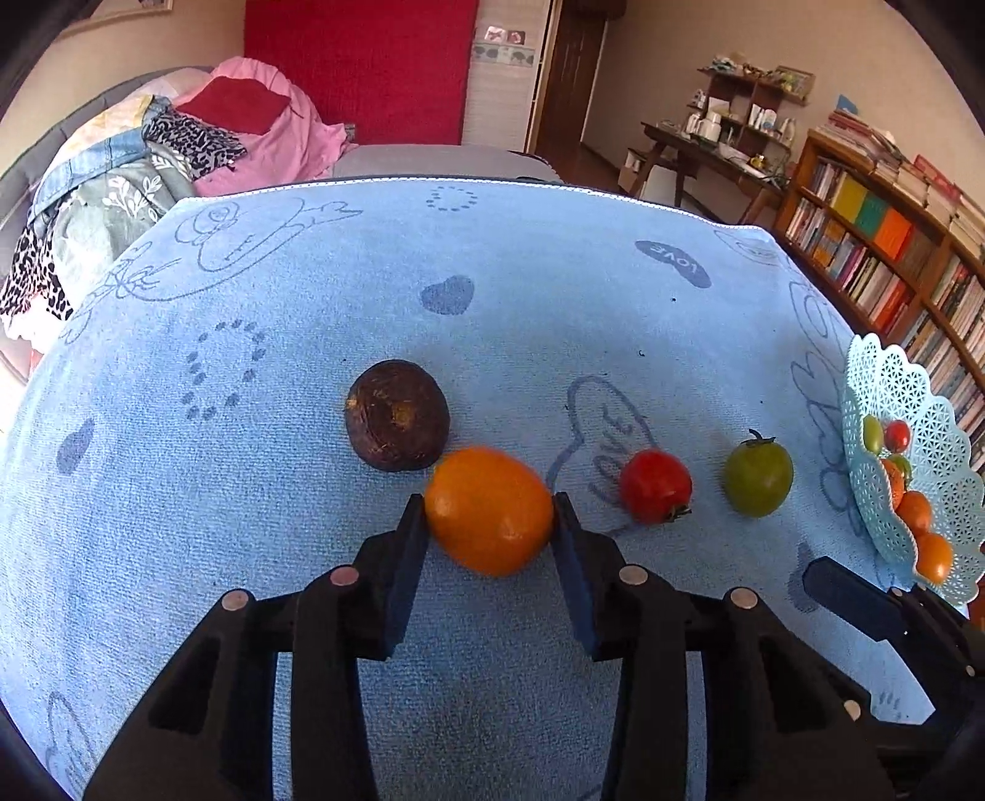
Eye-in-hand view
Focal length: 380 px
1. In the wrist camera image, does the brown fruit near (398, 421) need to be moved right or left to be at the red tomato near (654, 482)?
right
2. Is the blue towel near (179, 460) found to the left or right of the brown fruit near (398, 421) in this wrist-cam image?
left
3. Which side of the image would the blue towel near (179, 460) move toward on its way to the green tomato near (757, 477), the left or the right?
right
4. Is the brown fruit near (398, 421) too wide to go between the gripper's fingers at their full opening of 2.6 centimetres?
yes
